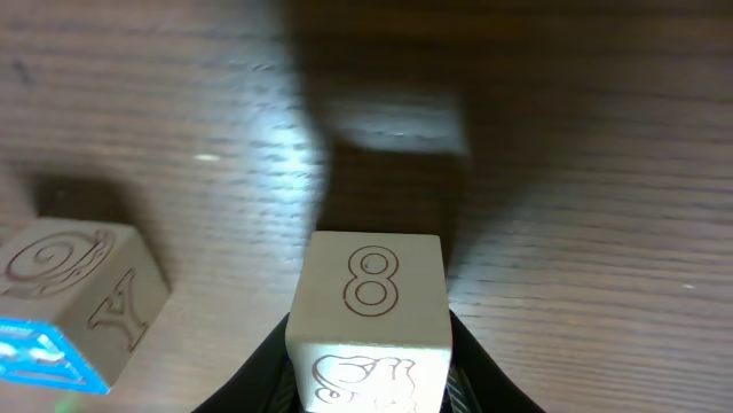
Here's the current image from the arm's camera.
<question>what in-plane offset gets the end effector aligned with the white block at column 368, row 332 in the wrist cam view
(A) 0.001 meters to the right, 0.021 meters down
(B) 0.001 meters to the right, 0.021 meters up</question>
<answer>(B) 0.001 meters to the right, 0.021 meters up</answer>
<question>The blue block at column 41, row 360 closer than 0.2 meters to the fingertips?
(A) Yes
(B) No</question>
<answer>(A) Yes</answer>
